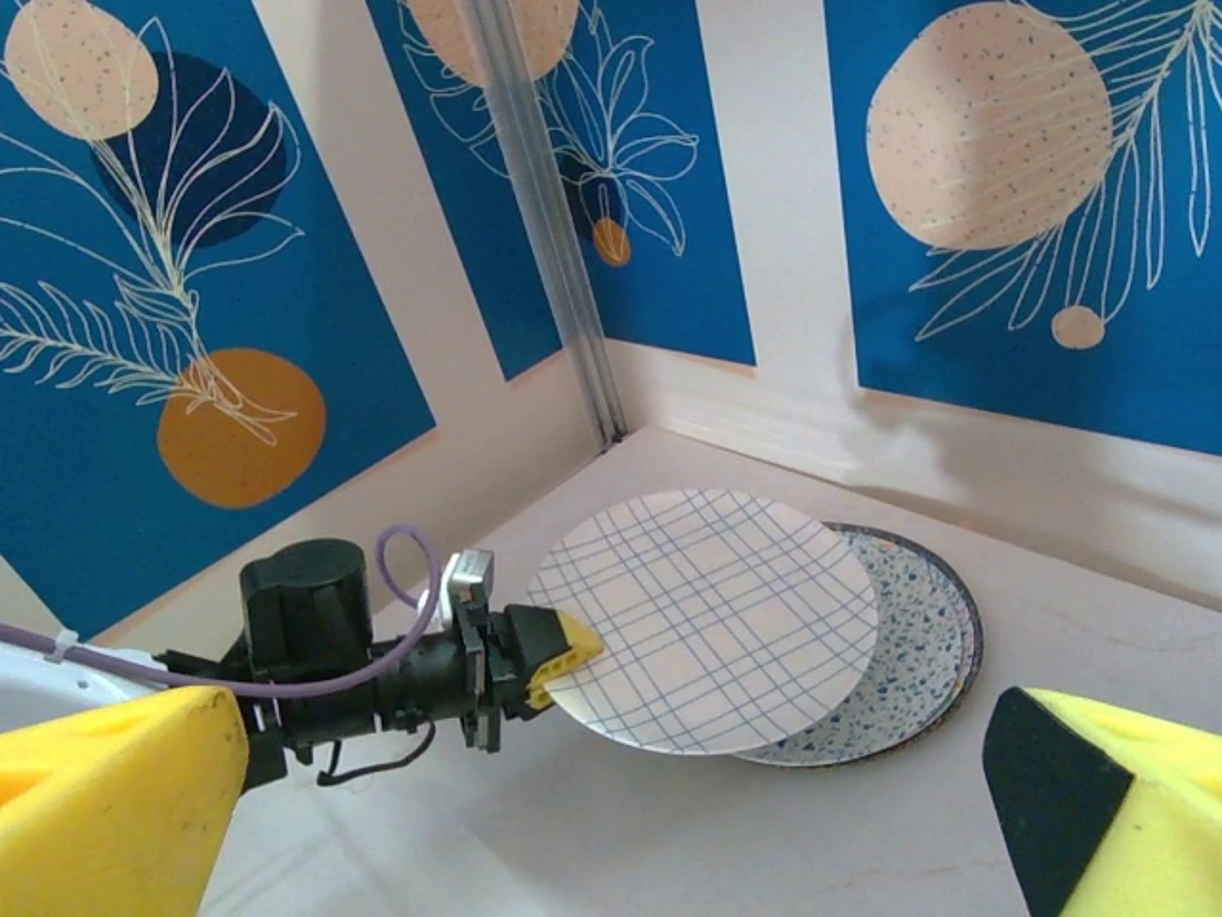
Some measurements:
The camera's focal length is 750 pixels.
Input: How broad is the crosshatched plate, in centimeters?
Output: 20.5 cm
